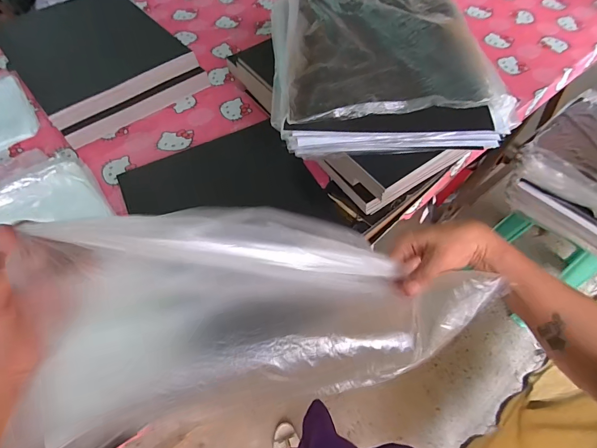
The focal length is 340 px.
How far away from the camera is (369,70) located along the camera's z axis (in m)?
0.72

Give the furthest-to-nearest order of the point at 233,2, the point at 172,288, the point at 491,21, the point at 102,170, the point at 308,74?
the point at 233,2 → the point at 491,21 → the point at 102,170 → the point at 308,74 → the point at 172,288

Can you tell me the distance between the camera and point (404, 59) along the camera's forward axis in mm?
751

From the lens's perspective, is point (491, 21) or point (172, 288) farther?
point (491, 21)

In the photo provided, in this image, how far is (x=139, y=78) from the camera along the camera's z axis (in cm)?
95.0

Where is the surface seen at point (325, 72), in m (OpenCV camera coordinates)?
(0.056, -0.313, 0.723)

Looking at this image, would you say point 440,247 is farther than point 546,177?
No

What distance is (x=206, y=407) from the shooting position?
1320 mm

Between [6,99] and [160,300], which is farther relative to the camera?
[6,99]

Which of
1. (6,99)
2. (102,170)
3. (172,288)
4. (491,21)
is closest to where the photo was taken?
(172,288)

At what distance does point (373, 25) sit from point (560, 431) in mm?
1051

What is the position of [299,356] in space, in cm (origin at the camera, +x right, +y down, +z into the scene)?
(0.1, 9.5, 24.4)

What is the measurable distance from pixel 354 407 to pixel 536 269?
1.15 meters

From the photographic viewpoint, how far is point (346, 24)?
834 mm

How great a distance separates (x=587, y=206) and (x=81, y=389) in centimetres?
125.1

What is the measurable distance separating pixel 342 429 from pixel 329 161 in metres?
1.07

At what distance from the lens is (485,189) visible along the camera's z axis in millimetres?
1657

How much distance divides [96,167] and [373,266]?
0.75m

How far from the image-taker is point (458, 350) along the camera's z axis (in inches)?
57.19

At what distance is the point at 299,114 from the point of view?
2.193 feet

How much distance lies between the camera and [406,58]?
75.0cm

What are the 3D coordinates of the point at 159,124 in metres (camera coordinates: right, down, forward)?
(-0.366, -0.262, 0.925)

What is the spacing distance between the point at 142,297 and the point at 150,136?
671 millimetres
